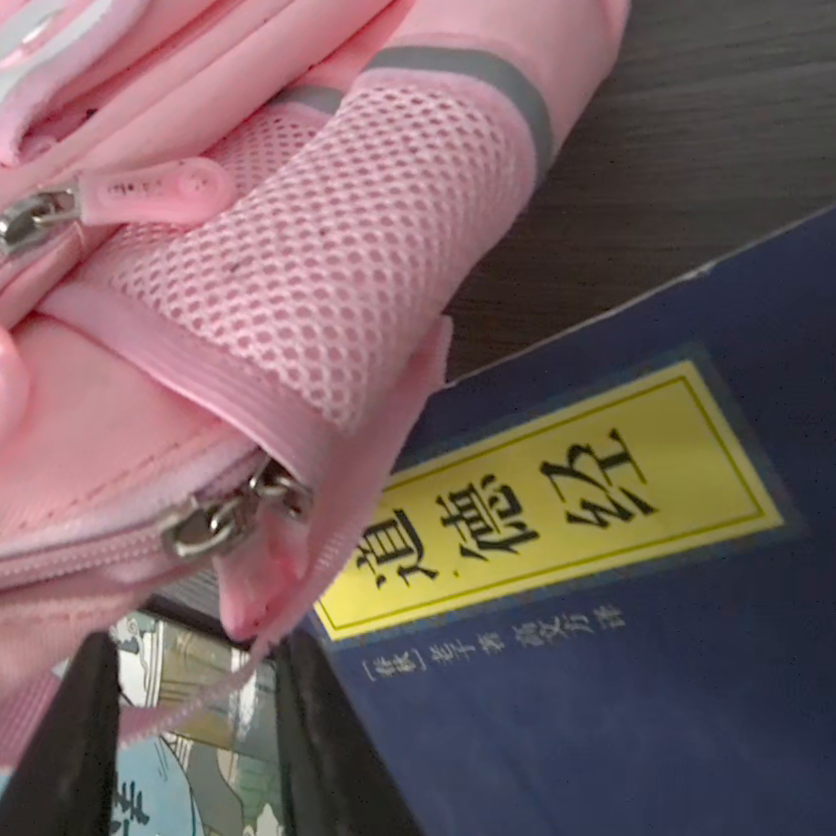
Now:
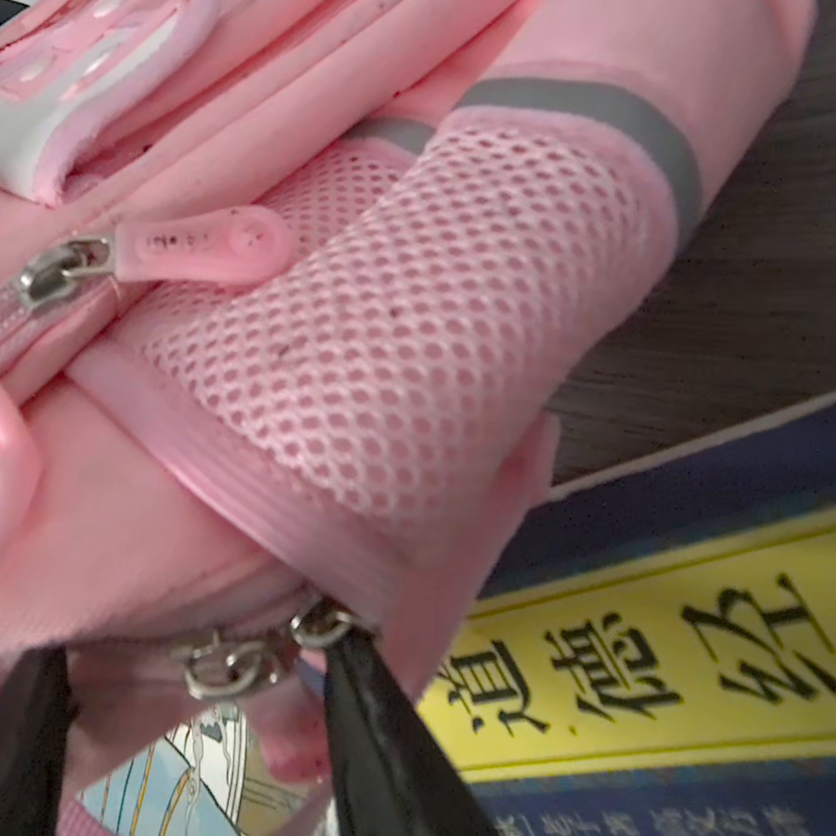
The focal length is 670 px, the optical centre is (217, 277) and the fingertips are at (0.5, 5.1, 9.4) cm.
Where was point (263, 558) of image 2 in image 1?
[224, 429]
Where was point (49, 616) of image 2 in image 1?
[50, 484]
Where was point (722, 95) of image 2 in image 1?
[566, 65]
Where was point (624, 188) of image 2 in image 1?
[497, 131]
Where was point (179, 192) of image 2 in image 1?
[132, 150]
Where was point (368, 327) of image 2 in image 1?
[302, 244]
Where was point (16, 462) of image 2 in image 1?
[12, 368]
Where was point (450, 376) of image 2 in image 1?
[368, 276]
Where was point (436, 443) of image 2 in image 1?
[359, 327]
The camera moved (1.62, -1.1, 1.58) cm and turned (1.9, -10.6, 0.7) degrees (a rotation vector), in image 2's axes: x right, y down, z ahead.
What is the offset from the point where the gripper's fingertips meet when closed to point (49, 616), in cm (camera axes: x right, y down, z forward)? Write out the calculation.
In image 1: (50, 484)
Lens distortion: small
Without the rotation = (50, 484) rotated by (-1.9, 10.6, -0.7) degrees = (179, 504)
Parallax in x = 179 - 49 = 130 px
Pixels from centre = 179 - 217 = -38 px
Depth = (focal length * move right - pixels from centre * move ahead) / parallax = (670 * 1.62 - (-38) * 1.58) / 130 = (1085.4 - (-60.04)) / 130 = 1145.44 / 130 = 8.8 cm
Right of the camera ≈ -2.2 cm
Down from the camera ≈ 4.2 cm
From the fingertips = (right, down, depth) - fingertips = (-2.2, 4.2, 8.8) - (0.5, 5.1, 9.4) = (-2.7, -0.9, -0.6) cm
Would the fingertips close on that exact spot? maybe
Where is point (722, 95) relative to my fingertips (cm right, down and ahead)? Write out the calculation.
In image 1: (566, 65)
Lens distortion: small, but non-square pixels can throw off triangulation
Depth ≈ 12.3 cm
Right of the camera ≈ 9.3 cm
Down from the camera ≈ -3.1 cm
From the fingertips = (right, down, depth) - fingertips = (9.3, -3.1, 12.3) - (0.5, 5.1, 9.4) = (8.8, -8.2, 2.9) cm
Would the fingertips close on that exact spot? no
